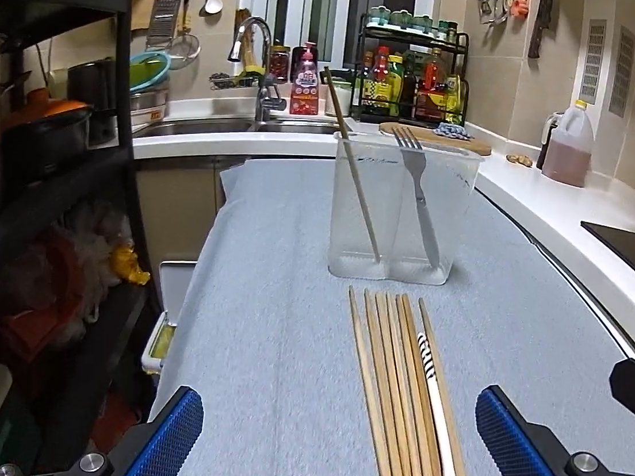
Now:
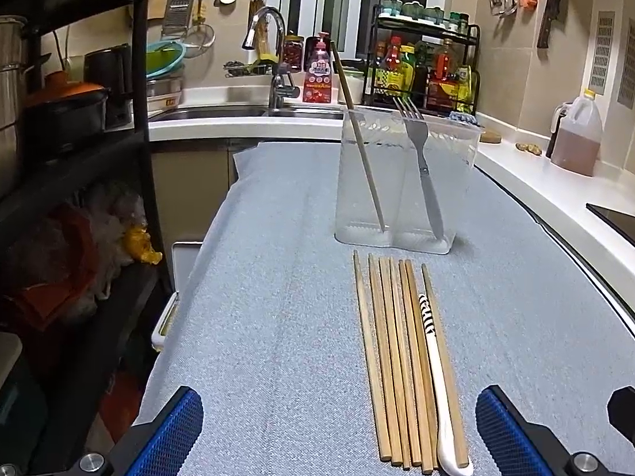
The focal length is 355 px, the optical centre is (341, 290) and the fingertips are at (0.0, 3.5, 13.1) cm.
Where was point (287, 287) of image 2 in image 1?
[283, 330]
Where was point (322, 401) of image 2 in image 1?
[326, 457]
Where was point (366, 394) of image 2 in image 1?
[370, 447]
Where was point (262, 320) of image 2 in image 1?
[259, 370]
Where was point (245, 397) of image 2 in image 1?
[247, 456]
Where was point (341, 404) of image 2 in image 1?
[345, 459]
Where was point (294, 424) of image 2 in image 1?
out of view
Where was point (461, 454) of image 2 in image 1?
out of view
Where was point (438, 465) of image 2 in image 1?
out of view
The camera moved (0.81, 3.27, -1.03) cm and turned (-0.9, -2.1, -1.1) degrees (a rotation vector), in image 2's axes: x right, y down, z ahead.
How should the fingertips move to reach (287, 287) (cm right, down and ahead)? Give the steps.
Same point in image 1: (283, 330)
Lens distortion: small
Without the rotation = (283, 330) rotated by (0.9, 2.1, 1.1) degrees = (296, 323)
Shift in y = 323 − 287 = 36 px
Pixels from centre = 323 − 290 = 33 px
Depth = (focal length × move down − pixels from centre × move ahead) ÷ shift = (355 × 3.27 − 33 × (-1.03)) ÷ 36 = (1160.85 − (-33.99)) ÷ 36 = 1194.84 ÷ 36 = 33.2 cm
Right of the camera = (x − centre x) × depth ÷ focal length = (287 − 341) × 33.2 ÷ 355 = -5.1 cm
Down from the camera = (y − centre y) × depth ÷ focal length = (287 − 290) × 33.2 ÷ 355 = -0.3 cm
From the fingertips = (right, down, depth) − fingertips = (-5.1, -0.3, 33.2) − (0.0, 3.5, 13.1) = (-5.1, -3.8, 20.1) cm
Between the fingers? no
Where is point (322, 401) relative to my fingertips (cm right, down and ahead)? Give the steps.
Same point in image 1: (326, 457)
Lens distortion: too large to triangulate
Depth ≈ 22.7 cm
Right of the camera ≈ -1.3 cm
Down from the camera ≈ 7.4 cm
From the fingertips = (right, down, depth) − fingertips = (-1.3, 7.4, 22.7) − (0.0, 3.5, 13.1) = (-1.3, 3.9, 9.6) cm
Between the fingers? no
